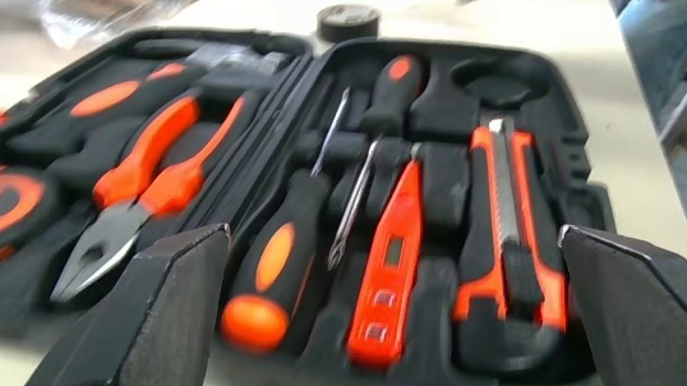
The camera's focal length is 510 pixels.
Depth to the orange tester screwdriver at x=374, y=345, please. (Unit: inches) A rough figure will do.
About 6 inches from the camera.
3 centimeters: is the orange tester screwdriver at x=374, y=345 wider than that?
No
